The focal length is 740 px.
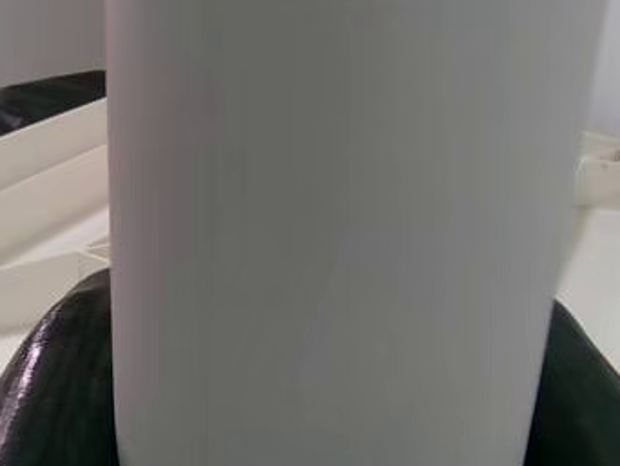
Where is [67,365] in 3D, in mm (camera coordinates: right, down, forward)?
(-21, 12, 62)

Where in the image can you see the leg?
(348, 213)

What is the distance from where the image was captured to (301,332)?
0.053m

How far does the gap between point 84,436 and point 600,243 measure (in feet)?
1.396

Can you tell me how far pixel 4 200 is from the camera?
376mm

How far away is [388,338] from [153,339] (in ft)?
0.058

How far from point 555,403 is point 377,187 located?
0.026 m

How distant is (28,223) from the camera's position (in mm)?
373

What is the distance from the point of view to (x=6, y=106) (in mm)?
557

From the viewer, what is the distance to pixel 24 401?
59mm

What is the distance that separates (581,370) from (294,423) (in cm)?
2.7

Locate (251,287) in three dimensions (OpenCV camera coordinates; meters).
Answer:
(-0.004, 0.004, 0.053)

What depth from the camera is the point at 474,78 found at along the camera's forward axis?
5.6 centimetres

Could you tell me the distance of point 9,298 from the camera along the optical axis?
1.012ft

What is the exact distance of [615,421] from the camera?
0.062 metres
